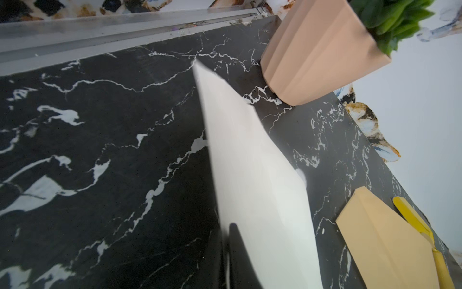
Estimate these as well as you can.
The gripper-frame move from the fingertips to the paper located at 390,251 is 26.8 centimetres right, 18.0 centimetres down and 9.6 centimetres forward.
